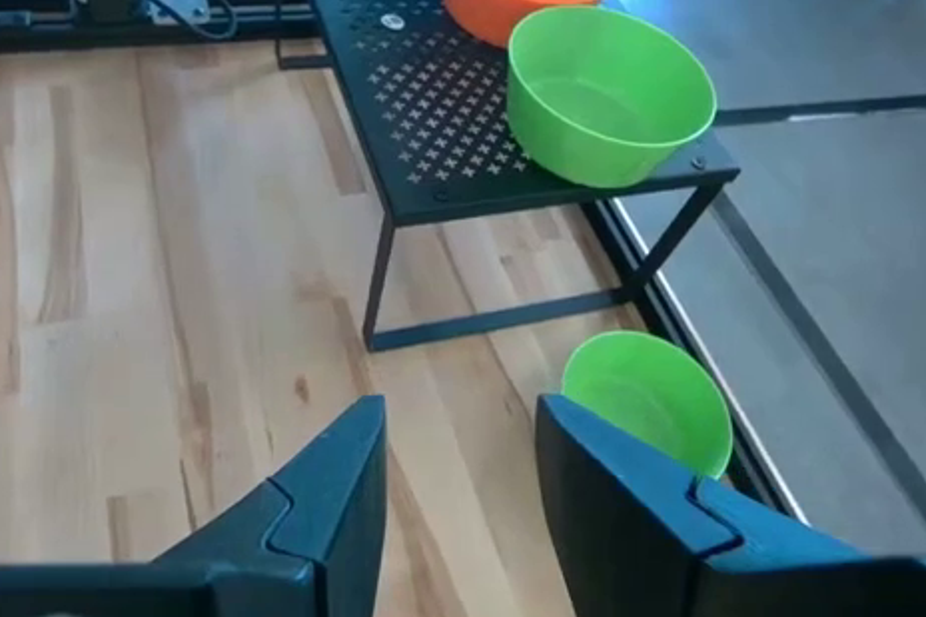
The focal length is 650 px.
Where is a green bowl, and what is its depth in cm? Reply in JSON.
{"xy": [609, 92], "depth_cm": 41.1}
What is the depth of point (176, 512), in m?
0.384
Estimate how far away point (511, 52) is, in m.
0.351
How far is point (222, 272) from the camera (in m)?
0.477
